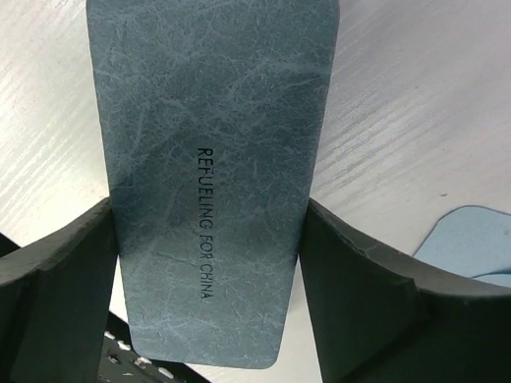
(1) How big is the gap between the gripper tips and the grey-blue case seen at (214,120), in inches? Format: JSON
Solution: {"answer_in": 1.8}
